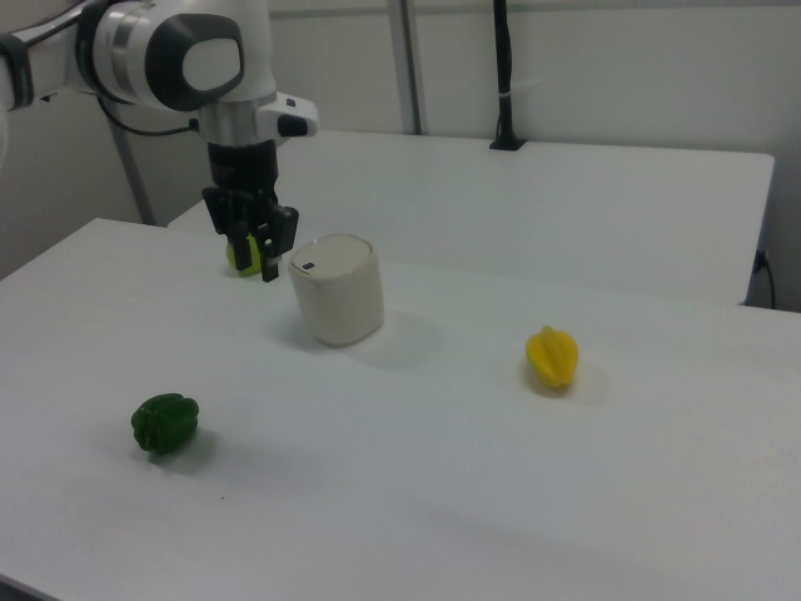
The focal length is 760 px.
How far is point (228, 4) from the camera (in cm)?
73.6
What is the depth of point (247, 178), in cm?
84.0
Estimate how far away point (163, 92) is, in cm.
70.1
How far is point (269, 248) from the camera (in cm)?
89.7
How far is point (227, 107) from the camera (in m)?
0.790
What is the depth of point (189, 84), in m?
0.705
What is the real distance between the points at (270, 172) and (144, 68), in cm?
20.1
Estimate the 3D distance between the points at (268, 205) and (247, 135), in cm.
8.7
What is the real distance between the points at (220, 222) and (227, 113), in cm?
17.2
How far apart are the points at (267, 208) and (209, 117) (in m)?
0.119
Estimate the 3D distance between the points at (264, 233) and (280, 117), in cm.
14.5
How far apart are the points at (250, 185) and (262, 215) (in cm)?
4.2
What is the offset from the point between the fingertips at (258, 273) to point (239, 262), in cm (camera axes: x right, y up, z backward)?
-2.3, 1.4, 0.2
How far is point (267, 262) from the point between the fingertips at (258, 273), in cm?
3.9
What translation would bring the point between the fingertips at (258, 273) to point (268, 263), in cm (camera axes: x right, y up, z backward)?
1.8, 1.1, 3.4
